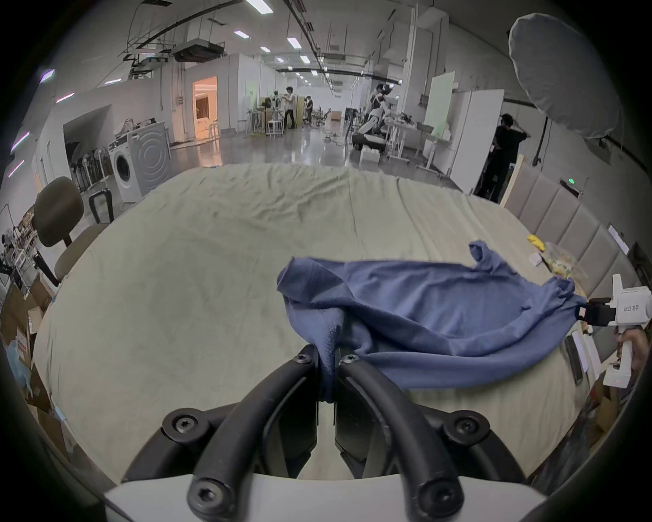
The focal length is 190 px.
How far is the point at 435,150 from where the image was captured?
10.784 ft

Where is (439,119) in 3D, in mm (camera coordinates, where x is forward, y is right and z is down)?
(2578, 2134, -2674)

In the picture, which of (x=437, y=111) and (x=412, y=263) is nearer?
(x=412, y=263)

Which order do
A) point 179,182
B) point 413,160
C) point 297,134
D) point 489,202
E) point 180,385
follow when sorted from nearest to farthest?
point 180,385 < point 179,182 < point 489,202 < point 413,160 < point 297,134

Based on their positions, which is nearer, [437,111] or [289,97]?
[437,111]

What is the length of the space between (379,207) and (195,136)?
7465 millimetres

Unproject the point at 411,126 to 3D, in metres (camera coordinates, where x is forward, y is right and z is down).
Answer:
(3.010, 1.689, -2.710)

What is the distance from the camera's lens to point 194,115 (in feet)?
14.045

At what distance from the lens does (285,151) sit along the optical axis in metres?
3.301

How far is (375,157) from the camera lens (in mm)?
2927

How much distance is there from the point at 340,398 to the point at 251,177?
777 millimetres

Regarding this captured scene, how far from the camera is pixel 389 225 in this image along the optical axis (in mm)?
489

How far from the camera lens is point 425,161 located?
370.4cm

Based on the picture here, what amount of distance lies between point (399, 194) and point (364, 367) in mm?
718

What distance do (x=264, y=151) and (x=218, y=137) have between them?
305.9 centimetres

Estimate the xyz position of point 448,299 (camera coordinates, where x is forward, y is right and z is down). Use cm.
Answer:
(29.8, 21.8, 6.7)

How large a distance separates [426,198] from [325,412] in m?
0.774

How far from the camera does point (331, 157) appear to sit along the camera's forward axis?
3.151 metres

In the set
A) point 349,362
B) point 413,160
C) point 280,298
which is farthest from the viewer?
point 413,160

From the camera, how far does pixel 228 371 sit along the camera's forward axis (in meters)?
0.205

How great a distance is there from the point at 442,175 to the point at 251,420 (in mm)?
4028

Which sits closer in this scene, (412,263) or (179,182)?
(412,263)

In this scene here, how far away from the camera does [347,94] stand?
486.2 cm
